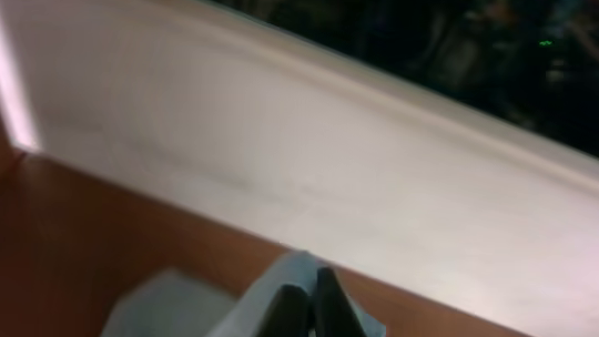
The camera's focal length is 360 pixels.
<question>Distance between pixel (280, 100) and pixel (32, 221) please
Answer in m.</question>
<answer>Approx. 0.468 m</answer>
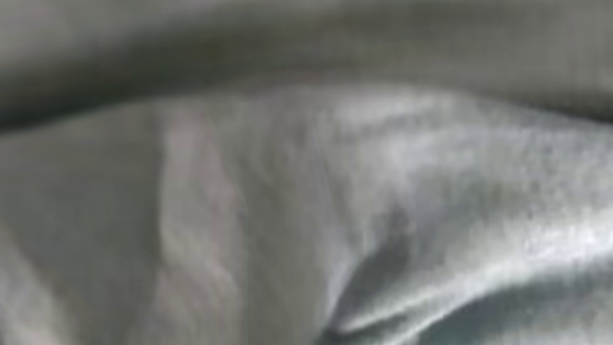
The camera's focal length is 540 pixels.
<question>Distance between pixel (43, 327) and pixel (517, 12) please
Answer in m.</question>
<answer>Approx. 0.107 m</answer>
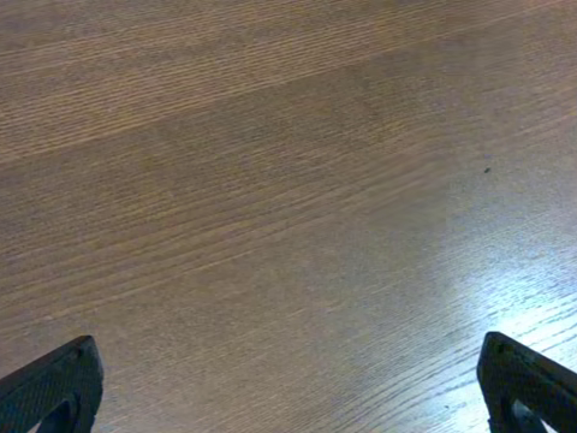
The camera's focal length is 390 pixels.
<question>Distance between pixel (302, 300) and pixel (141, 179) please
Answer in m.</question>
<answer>Approx. 0.137 m</answer>
